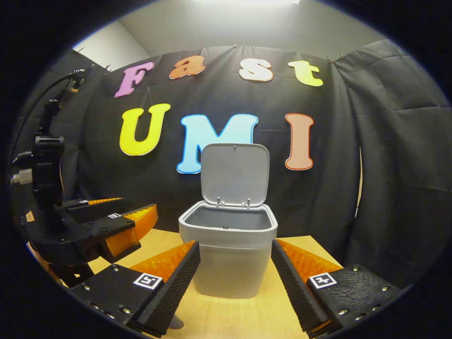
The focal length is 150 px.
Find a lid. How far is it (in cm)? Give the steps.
Pixel: (233, 161)
Edge pixels: (201, 174), (268, 174)
Size in pixels = 268 - 201 = 67 px
Real size ≈ 18.7 cm
Distance = focal length * real size / size in pixels = 150 * 18.7 / 67 = 41.9 cm
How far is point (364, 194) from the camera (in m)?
0.55
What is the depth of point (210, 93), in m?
0.62
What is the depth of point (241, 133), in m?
0.61
